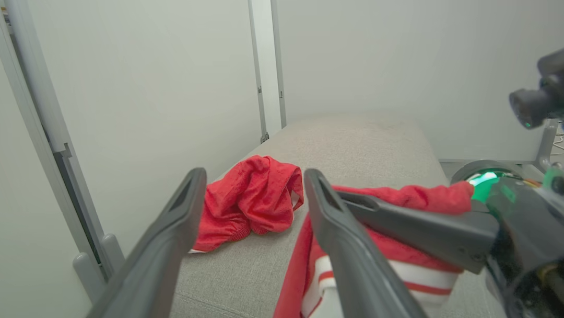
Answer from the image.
> Relative to the camera, is pixel <242, 72> farther off than pixel <452, 43>?
yes
> Pixel <201, 18> is how far from the camera? Measure in mm. Roughly is fine. Digits only.
929
> How much distance separates the camera from pixel <530, 13>? Measure in mm. Roughly is fine. Digits only.
891
> How far from pixel <514, 74> is pixel <201, 18>? Measure in mm. Roughly is fine. Digits only.
1191
> Now find how far pixel <530, 13> is from pixel <452, 43>. Measure in mm. Roughly is fine. Digits only.
248
> How far into the scene is pixel <275, 10>, counting from the camera? Measure in mm. Roughly is fine. Digits only.
1135
> How much distance lies between pixel <242, 72> and pixel <275, 10>, point to point? Measure in mm. Roughly is fine. Digits only.
312
